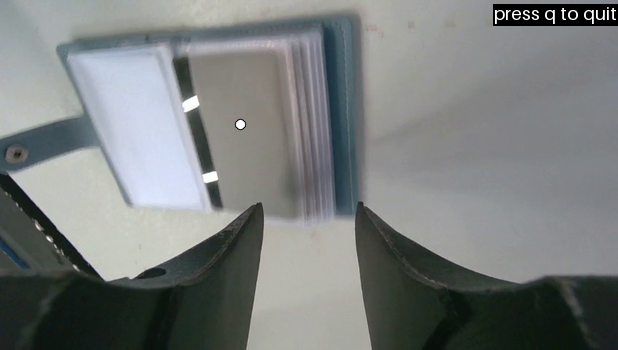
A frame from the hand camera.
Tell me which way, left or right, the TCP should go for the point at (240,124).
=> Left.
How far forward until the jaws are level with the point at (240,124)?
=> Approximately 0.034 m.
